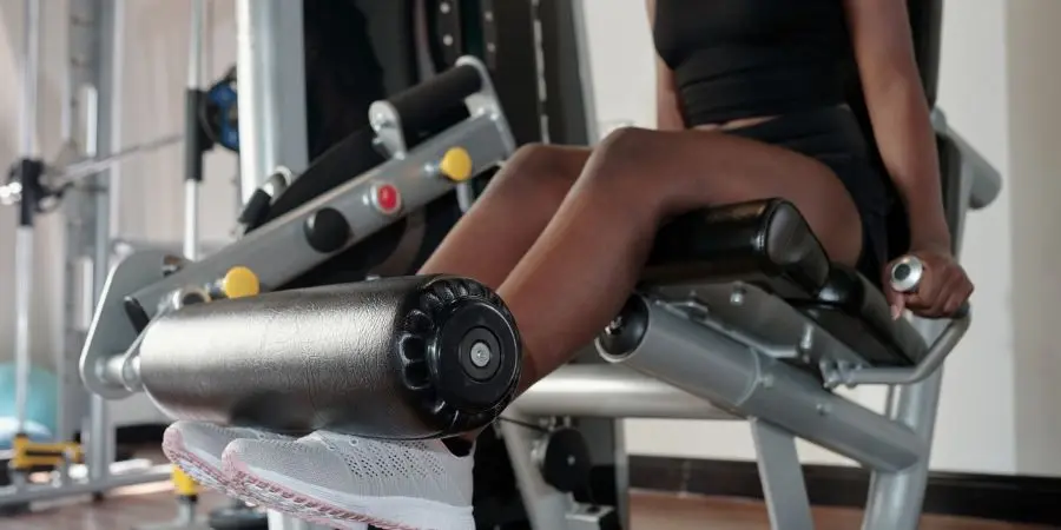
Tell me how far into the scene the gray steel tube at column 756, row 386 sits, measured from the camera.
=> 1.79 m
Say the depth of the padded leg rest at column 341, row 358.
=> 1.26 m
Can you measure the gray steel tube at column 756, row 386 to the spot at pixel column 419, row 178?
=> 0.58 m
Checking: how far is the roller end cap at column 461, row 353 from my camera right now?
=> 1.23 m
Checking: how far is the spot at pixel column 476, row 310 from my camera right now?
=> 1.24 m
